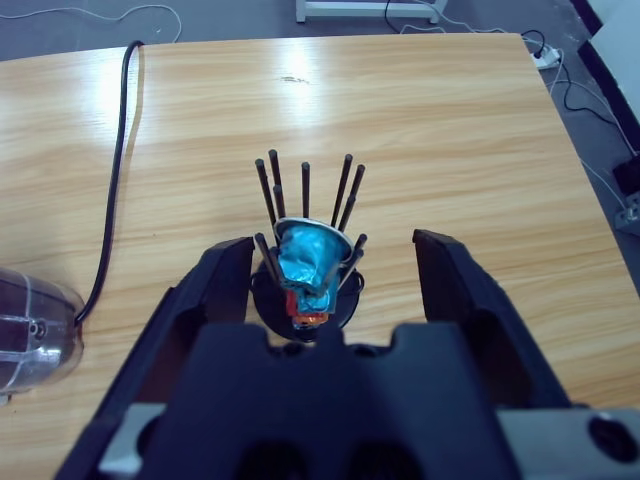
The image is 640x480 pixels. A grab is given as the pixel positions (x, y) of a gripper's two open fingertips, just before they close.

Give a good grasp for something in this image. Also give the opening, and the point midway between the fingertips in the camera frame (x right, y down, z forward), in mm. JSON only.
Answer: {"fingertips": [[115, 79], [139, 79]], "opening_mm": 29, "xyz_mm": [-253, -220, 368]}

